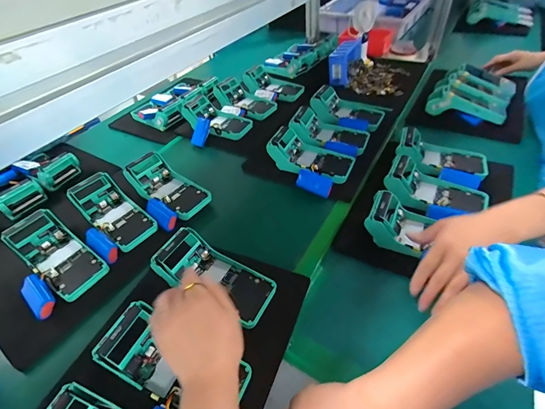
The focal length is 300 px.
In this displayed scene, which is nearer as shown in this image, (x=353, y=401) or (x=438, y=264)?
(x=353, y=401)

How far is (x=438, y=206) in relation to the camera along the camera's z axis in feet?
1.686

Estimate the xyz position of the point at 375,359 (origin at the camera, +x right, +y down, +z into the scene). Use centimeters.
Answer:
(13.2, 19.9, 38.6)

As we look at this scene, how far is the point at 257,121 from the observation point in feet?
2.542

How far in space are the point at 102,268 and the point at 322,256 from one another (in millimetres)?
353

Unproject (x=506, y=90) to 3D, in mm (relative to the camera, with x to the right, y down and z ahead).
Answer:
(607, -296, 780)

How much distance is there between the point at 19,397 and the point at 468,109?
3.224 feet

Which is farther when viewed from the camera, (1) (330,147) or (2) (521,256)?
(1) (330,147)

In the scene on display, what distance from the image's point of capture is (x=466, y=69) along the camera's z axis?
797mm

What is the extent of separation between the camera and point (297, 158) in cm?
64.3

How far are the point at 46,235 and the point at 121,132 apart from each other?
0.431m

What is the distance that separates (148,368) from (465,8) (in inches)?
68.65

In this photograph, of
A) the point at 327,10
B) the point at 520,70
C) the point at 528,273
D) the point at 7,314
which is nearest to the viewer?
the point at 528,273

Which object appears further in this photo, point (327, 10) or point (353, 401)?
point (327, 10)

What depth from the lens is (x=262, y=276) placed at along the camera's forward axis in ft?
1.432

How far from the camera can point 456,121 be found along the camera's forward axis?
2.474 ft

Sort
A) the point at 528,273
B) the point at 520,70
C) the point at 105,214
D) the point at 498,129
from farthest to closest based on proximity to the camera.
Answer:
1. the point at 520,70
2. the point at 498,129
3. the point at 105,214
4. the point at 528,273

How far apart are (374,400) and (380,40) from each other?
3.917 ft

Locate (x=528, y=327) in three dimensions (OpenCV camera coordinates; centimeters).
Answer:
(19.7, 9.5, 23.1)

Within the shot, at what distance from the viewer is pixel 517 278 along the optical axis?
244 millimetres

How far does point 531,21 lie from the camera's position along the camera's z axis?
118.9 cm

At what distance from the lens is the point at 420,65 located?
3.264 feet

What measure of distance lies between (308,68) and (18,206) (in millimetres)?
841
